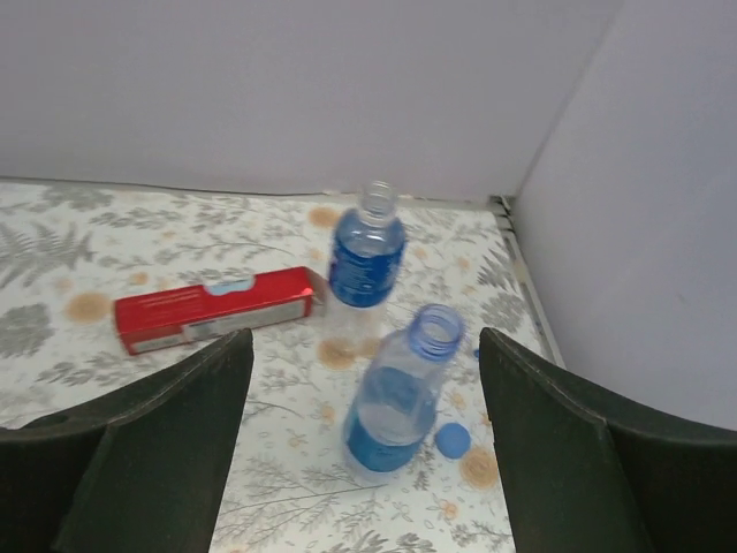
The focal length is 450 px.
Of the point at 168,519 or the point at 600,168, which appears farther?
the point at 600,168

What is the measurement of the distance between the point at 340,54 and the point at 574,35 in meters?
0.27

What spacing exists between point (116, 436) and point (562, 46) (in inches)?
23.81

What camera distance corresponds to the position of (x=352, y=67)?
51.8cm

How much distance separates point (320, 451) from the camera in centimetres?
41.8

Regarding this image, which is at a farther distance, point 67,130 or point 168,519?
point 67,130

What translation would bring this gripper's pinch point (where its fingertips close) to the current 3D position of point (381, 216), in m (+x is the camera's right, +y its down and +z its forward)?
(0.011, -0.068, 0.192)

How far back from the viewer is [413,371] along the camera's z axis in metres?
0.28

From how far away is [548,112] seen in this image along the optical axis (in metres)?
0.59

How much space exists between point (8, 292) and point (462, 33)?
0.56m

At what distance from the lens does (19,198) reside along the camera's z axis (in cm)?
53.5

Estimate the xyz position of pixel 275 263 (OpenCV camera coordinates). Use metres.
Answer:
(-0.112, -0.022, 0.543)

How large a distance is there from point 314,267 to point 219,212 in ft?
0.48

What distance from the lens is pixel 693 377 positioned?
396mm

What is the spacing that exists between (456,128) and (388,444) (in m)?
0.43

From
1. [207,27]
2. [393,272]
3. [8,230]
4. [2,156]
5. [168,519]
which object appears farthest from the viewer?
[2,156]

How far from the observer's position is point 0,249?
1.605 feet

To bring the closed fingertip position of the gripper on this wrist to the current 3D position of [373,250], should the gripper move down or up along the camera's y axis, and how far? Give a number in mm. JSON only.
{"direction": "up", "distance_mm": 43}

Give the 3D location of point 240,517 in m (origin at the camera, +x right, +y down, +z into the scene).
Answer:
(-0.107, 0.197, 0.373)

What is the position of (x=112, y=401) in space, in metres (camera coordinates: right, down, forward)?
(-0.050, 0.023, 0.086)

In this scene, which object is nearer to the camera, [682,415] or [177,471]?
[177,471]

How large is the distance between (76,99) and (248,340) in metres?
0.52

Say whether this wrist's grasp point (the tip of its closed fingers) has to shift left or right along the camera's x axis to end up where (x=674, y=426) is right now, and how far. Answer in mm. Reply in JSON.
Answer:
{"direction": "right", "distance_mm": 49}

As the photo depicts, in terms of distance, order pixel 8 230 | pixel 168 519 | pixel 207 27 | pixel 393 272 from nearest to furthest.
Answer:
pixel 168 519 → pixel 393 272 → pixel 207 27 → pixel 8 230

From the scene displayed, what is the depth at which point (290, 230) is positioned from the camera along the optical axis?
0.58 m

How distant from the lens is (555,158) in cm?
60.4

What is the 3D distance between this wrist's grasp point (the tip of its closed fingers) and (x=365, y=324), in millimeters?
298
